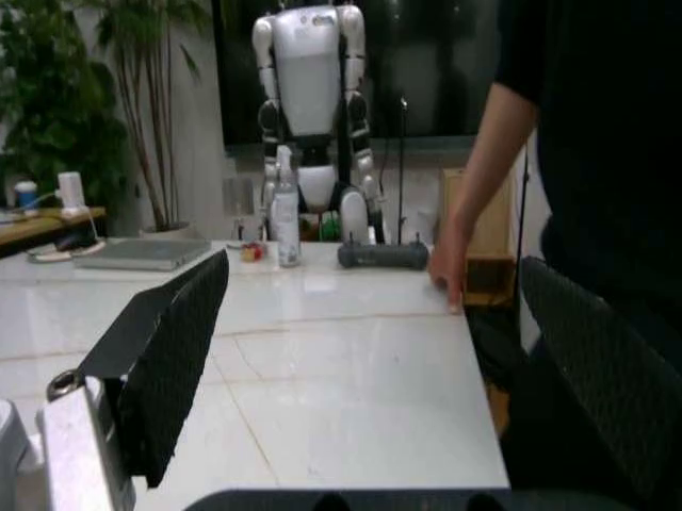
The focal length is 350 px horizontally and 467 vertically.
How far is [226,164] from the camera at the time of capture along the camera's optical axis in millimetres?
2754

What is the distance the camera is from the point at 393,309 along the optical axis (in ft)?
2.072

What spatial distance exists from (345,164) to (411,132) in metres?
1.200

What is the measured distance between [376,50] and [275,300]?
6.390ft

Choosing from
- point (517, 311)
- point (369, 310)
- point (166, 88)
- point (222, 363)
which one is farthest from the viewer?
point (166, 88)

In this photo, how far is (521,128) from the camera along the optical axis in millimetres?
538

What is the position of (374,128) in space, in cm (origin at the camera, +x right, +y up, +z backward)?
(24.3, 65.9, -235.6)

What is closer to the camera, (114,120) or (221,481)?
(221,481)

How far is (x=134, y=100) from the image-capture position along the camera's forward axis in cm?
255.6

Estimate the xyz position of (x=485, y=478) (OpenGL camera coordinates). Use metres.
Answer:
(0.137, -0.156, -0.319)

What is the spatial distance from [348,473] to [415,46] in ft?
7.398

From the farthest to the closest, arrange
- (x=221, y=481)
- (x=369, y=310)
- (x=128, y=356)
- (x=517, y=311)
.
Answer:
1. (x=517, y=311)
2. (x=369, y=310)
3. (x=221, y=481)
4. (x=128, y=356)

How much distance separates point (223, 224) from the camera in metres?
2.872

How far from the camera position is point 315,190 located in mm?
1119

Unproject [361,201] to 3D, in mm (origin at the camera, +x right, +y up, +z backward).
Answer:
(75, 135, -1133)

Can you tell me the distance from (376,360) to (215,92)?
2597 millimetres

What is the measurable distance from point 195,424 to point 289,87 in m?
0.860

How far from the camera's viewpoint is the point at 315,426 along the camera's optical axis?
1.266 ft

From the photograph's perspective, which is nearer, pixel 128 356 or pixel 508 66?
pixel 128 356

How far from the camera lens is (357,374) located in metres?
0.466

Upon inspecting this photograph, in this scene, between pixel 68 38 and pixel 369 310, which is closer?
pixel 369 310

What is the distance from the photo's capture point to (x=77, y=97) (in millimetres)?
2431

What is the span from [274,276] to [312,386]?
1.270 feet
